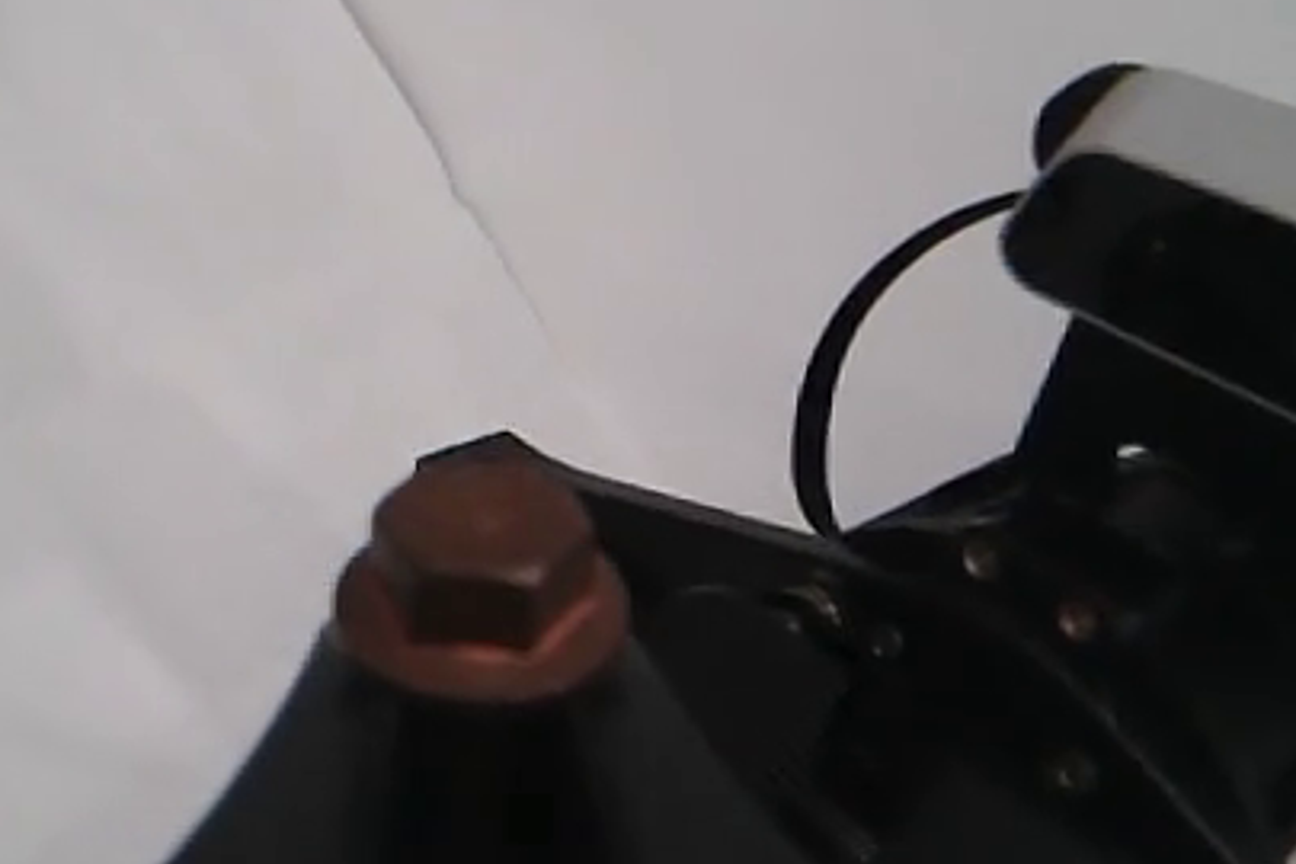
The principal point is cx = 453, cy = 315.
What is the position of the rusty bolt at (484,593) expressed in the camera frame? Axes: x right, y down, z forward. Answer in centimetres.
(0.2, 1.8, 10.0)
